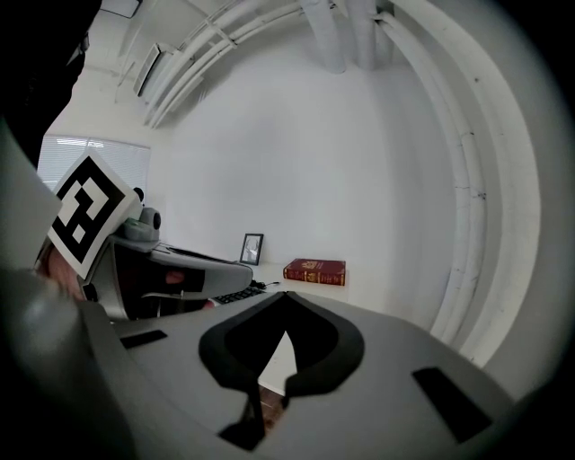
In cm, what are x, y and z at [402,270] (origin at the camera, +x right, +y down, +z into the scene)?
(55.8, 21.1, 53.3)

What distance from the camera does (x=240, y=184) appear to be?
924 mm

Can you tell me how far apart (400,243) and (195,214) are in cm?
164.2

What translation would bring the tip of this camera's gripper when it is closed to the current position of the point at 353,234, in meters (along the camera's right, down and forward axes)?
(0.328, -0.017, 0.530)

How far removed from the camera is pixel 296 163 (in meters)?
0.738

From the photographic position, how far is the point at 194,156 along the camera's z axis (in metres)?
1.212

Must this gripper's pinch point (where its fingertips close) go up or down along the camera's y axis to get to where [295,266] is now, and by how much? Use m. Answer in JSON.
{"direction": "down", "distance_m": 0.132}

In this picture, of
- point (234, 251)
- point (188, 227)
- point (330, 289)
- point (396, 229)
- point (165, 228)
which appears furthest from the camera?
point (165, 228)

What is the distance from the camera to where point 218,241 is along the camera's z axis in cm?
106.9

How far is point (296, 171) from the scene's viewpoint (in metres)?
0.743

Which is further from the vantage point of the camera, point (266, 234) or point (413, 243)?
point (266, 234)

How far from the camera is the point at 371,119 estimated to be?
0.532 m

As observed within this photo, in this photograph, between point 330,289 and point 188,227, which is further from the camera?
point 188,227

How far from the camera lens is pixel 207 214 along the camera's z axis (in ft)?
3.676

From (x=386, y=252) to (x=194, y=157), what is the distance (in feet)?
6.095

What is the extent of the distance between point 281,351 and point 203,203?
129.6cm

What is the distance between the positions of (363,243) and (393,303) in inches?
14.54

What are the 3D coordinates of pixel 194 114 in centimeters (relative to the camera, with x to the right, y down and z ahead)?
(-124.5, -149.6, 126.0)

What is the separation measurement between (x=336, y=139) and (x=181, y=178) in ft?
5.759

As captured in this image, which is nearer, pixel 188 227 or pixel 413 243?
pixel 413 243

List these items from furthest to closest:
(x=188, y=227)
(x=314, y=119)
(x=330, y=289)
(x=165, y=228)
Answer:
(x=165, y=228)
(x=188, y=227)
(x=314, y=119)
(x=330, y=289)

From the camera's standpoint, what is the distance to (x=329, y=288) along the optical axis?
49.1 centimetres

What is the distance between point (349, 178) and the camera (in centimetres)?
62.5

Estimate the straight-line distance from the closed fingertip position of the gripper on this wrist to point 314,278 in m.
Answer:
0.485

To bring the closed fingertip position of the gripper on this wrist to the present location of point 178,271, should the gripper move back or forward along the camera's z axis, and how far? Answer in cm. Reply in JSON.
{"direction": "back", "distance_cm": 2.3}

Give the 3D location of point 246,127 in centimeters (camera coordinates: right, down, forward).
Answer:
(-32.4, -77.2, 87.7)

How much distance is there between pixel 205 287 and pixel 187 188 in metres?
1.673
